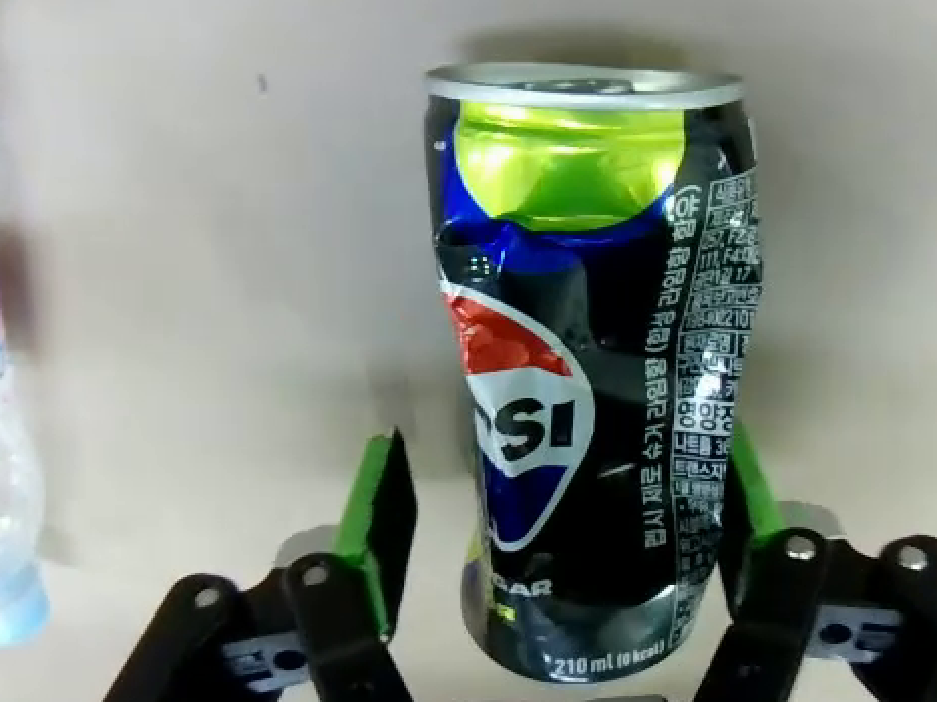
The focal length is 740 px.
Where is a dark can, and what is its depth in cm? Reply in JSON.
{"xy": [594, 190], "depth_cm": 9.8}
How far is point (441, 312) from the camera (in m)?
0.155
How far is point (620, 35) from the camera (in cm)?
13.3
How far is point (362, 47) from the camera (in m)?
0.135
